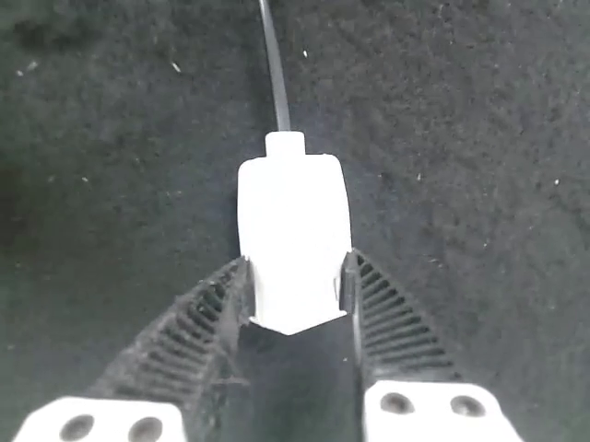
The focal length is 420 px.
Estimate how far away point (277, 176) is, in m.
0.117
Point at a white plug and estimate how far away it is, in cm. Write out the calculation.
Location: (293, 222)
Opposite edges: (285, 131), (303, 329)
Size in the image = sqrt((303 - 285)**2 + (329 - 131)**2) = 199 px
Actual size ~ 5.7 cm
Distance = focal length * actual size / size in the image = 420 * 5.7 / 199 = 12.0 cm
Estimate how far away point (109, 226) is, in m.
0.130
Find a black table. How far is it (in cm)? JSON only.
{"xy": [479, 138], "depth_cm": 14.9}
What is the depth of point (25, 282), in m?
0.126
